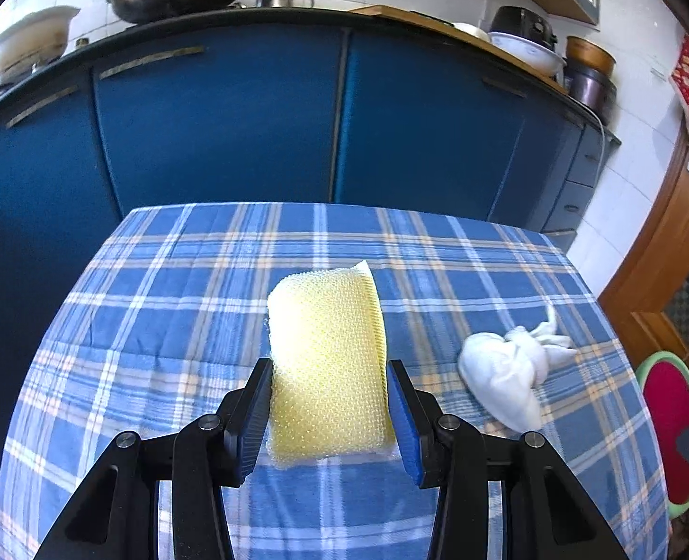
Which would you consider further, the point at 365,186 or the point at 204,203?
the point at 365,186

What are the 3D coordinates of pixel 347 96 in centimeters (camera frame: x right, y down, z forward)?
(0.7, -28.9, 39.6)

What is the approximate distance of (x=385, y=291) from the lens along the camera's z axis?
0.227 metres

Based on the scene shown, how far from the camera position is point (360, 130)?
0.444 meters

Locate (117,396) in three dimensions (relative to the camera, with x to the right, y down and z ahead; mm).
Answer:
(-145, 73, 134)

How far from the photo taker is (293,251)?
0.825 ft

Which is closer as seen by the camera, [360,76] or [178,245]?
[178,245]

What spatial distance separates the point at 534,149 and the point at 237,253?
78.5 centimetres

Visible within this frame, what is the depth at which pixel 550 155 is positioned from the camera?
0.651 metres

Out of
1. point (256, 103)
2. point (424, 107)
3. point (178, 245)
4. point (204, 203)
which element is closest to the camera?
point (178, 245)

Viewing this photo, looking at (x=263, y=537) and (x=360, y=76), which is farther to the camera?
(x=360, y=76)

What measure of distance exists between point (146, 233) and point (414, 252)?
0.276m

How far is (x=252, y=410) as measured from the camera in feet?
0.266

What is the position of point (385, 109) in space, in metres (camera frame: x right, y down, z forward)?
(0.072, -0.287, 0.430)

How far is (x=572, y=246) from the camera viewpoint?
1.100 meters

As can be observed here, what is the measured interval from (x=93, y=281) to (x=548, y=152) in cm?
101.3

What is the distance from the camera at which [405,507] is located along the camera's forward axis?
0.374ft

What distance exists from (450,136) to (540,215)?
1.886 feet

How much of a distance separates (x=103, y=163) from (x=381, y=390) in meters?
0.477

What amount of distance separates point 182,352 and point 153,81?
0.369 meters

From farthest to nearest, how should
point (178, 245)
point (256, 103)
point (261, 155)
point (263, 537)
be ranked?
1. point (261, 155)
2. point (256, 103)
3. point (178, 245)
4. point (263, 537)

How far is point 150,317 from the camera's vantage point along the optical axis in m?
0.183

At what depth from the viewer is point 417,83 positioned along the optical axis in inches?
16.12
